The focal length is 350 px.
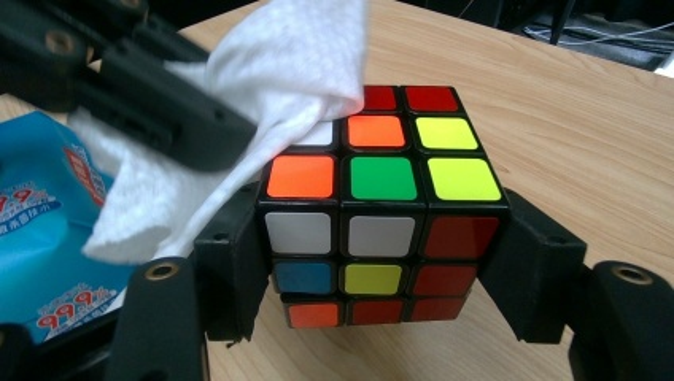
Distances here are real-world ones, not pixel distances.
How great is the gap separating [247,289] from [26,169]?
155 mm

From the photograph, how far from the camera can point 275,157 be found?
85 millimetres

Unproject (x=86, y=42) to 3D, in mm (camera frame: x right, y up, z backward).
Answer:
(-57, 34, -78)

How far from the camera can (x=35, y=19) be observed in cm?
7.3

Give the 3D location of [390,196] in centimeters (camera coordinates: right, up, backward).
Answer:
(1.1, -0.1, -7.1)

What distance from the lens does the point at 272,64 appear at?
8.9 cm

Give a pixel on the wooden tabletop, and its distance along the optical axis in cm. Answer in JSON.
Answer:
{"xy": [573, 119], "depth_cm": 25.7}

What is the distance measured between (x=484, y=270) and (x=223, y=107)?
78 mm

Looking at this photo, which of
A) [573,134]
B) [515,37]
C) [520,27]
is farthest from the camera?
[520,27]

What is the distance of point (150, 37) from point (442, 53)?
11.68 inches

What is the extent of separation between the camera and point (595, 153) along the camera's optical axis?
23.2 cm

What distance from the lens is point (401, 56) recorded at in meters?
0.342

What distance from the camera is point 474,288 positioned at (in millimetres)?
173

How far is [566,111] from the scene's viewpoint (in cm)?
26.4

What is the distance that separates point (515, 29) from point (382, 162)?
1.715 m

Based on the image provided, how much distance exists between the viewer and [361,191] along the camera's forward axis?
7.2cm

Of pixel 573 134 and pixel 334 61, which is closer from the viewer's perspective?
pixel 334 61

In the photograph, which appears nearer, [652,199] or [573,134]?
[652,199]
